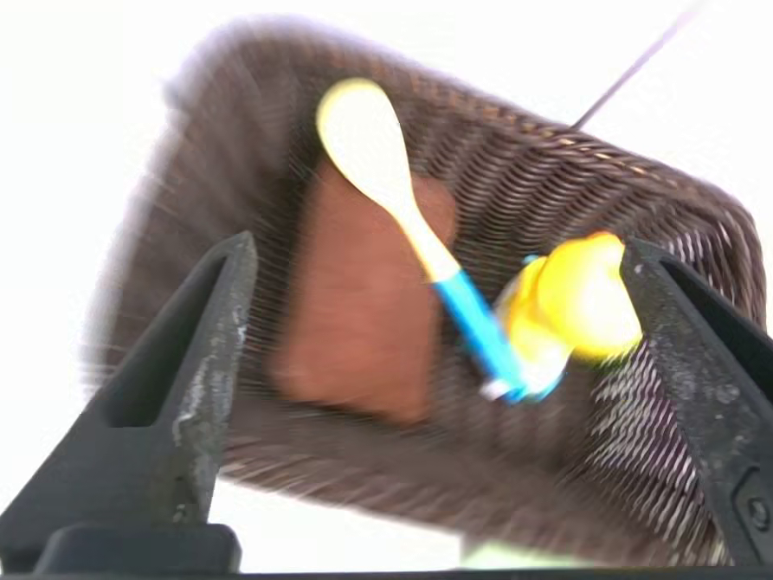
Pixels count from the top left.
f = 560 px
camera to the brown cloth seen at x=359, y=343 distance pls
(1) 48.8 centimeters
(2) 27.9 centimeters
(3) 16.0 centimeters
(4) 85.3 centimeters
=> 2
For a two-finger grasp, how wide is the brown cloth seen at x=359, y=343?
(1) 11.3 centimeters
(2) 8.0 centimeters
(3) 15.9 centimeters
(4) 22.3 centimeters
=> 2
